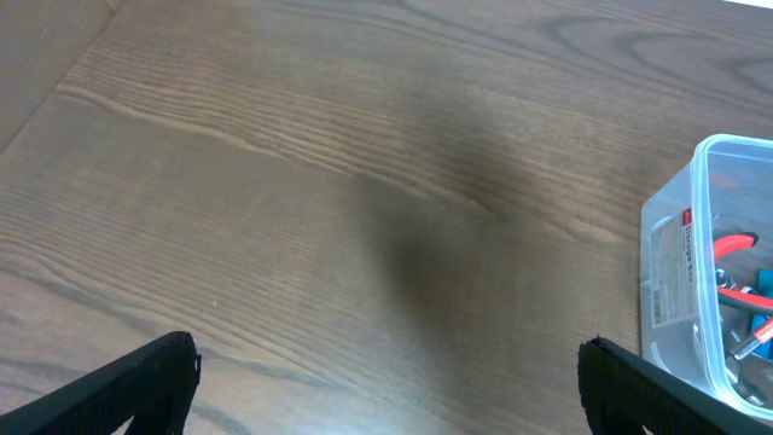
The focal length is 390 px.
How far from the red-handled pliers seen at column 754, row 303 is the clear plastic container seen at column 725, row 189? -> That's roughly 95 mm.
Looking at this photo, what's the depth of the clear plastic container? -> I'd estimate 326 mm.
